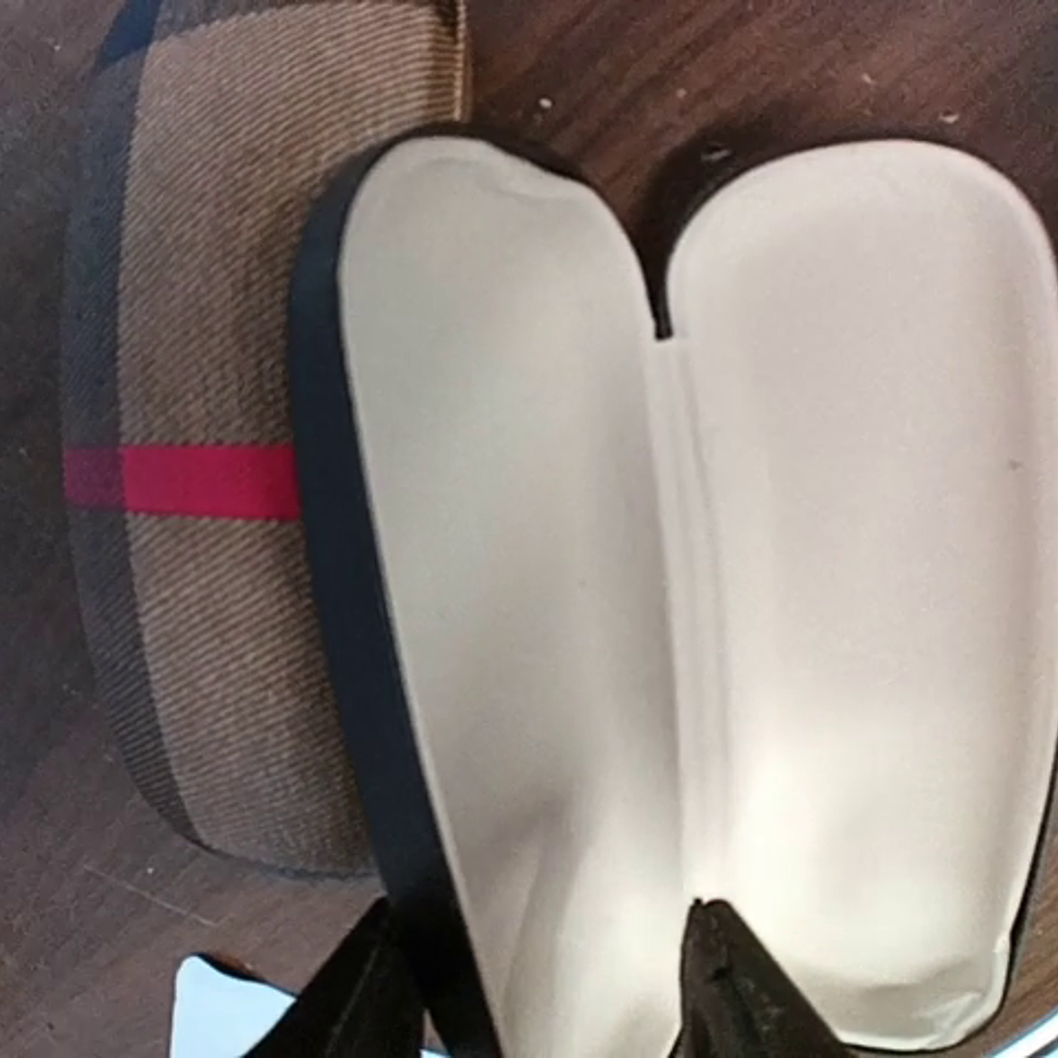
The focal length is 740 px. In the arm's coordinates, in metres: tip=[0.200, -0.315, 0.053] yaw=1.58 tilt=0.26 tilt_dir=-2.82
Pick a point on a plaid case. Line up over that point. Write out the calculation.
Plaid case: at (228, 104)
Where the gripper would land: (551, 935)
Error right in the picture ≈ -0.042 m
Error up in the picture ≈ 0.111 m
Picture right, in the arm's axes = (cos(yaw), sin(yaw)) = (cos(1.58), sin(1.58)) = (-0.009, 1.000)
Picture up, in the arm's axes = (-sin(yaw), cos(yaw)) = (-1.000, -0.009)
Move = error right * picture right + error up * picture up = -0.042 * (-0.009, 1.000) + 0.111 * (-1.000, -0.009) = (-0.111, -0.043) m
Target = tip + move = (0.200, -0.315) + (-0.111, -0.043) = (0.089, -0.358) m
Distance to move = sqrt((-0.111)^2 + (-0.043)^2) = 0.119 m
Lined up to begin with (within 0.02 m)? 0.119 >= 0.02, so no
